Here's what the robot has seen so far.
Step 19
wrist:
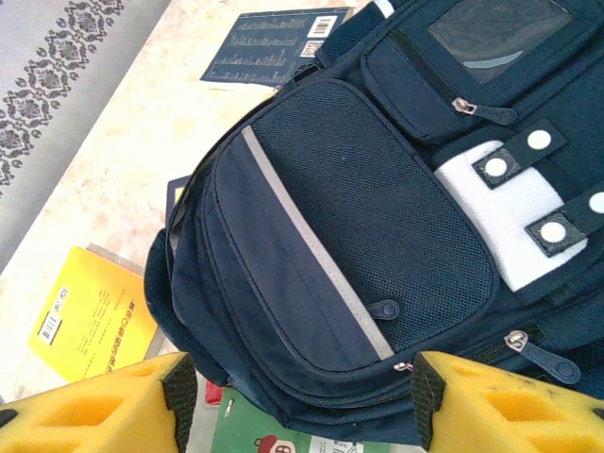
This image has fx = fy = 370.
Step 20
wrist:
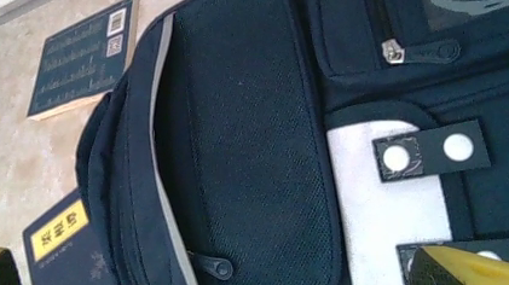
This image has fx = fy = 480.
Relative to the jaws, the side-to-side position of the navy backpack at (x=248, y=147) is 25 mm right.
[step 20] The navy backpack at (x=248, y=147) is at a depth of 325 mm.
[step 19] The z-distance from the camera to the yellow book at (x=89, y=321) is 441 mm.
